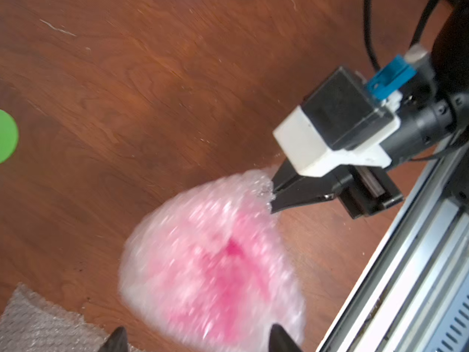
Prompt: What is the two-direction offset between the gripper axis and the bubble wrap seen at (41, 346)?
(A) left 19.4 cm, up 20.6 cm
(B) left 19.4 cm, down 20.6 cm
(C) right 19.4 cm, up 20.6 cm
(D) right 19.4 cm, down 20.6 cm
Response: B

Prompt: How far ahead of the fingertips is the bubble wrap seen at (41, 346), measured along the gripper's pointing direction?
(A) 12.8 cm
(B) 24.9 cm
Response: A

